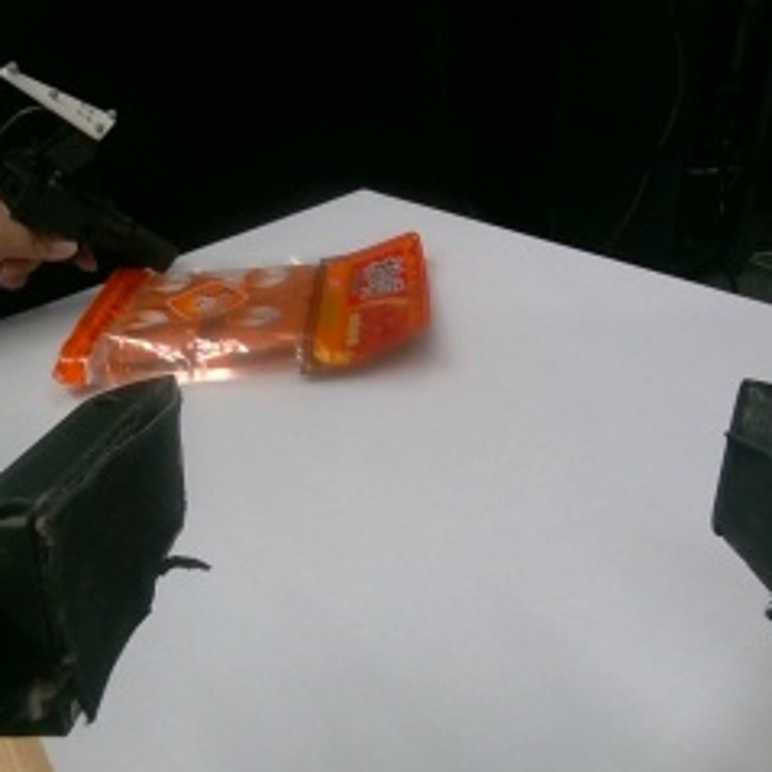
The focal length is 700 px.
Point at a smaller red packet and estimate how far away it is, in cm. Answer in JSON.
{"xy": [376, 298], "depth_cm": 51.5}
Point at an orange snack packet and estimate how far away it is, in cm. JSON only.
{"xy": [195, 318], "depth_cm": 51.3}
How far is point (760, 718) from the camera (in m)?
0.246
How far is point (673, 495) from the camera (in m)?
0.343
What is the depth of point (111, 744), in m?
0.262
